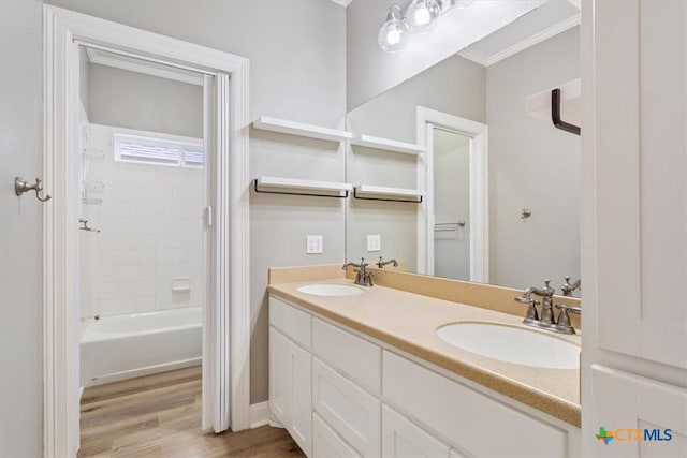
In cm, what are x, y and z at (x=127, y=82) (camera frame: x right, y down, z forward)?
(-198, -135, 302)

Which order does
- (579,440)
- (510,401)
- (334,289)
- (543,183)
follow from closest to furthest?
1. (579,440)
2. (510,401)
3. (543,183)
4. (334,289)

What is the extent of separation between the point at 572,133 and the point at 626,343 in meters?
0.78

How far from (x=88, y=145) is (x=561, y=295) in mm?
3563

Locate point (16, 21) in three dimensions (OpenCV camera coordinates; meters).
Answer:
(-1.01, -0.64, 1.02)

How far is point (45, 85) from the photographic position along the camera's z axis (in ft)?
4.65

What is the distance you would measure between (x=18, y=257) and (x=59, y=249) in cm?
47

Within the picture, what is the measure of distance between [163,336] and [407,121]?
2405 mm

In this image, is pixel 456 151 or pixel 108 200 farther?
pixel 108 200

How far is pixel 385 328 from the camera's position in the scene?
104 centimetres

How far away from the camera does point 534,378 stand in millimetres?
680

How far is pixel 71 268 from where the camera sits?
1502 millimetres

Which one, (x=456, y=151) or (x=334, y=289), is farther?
(x=334, y=289)

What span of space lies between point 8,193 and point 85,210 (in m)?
2.27

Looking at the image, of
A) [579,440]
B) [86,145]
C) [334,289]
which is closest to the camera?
[579,440]

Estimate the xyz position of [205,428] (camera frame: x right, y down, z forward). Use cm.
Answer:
(-77, 111, 184)

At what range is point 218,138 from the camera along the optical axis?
183cm

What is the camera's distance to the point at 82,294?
2691 mm

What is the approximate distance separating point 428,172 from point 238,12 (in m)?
1.42

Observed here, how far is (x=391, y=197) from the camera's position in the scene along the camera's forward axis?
204 cm

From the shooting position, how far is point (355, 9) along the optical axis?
220 centimetres

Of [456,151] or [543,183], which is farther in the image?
[456,151]

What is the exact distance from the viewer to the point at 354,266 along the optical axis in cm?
210
